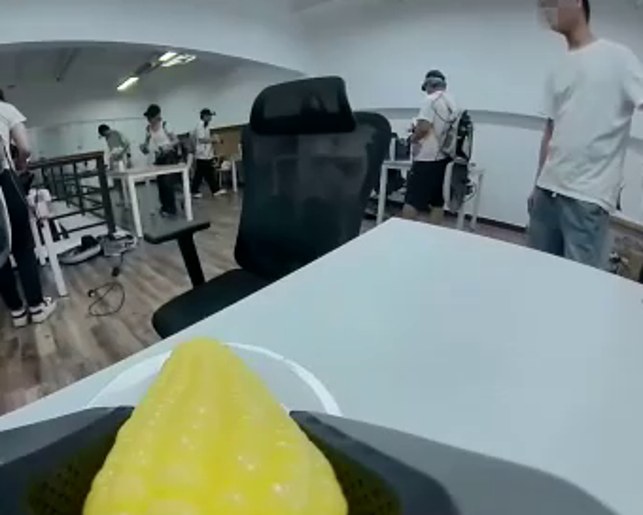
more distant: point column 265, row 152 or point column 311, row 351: point column 265, row 152
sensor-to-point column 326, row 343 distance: 24.1 cm
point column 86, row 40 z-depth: 183.3 cm
